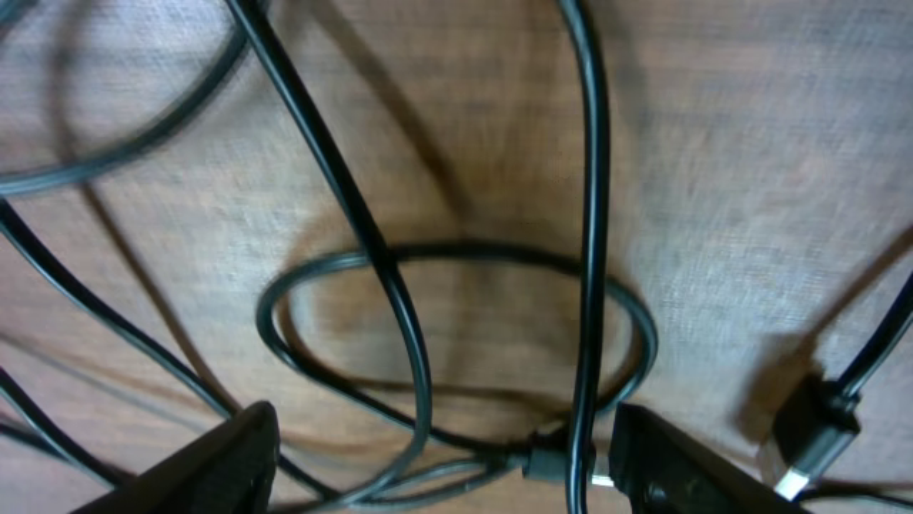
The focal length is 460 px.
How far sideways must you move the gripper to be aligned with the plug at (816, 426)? Right by 7.4 centimeters.
